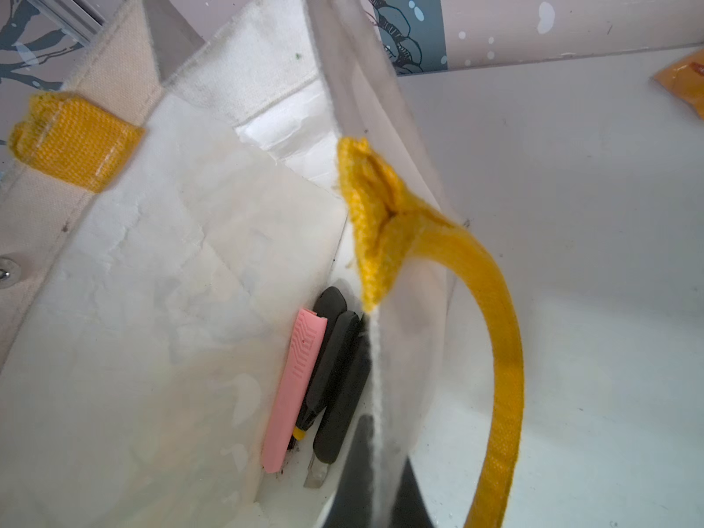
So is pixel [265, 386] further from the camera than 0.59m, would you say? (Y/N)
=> N.
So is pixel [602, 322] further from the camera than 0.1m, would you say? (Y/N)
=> Y.
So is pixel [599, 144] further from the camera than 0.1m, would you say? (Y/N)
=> Y.
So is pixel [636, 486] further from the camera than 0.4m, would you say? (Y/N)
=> N.
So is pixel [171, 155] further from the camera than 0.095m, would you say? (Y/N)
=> Y.
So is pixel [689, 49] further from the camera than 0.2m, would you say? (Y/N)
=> Y.
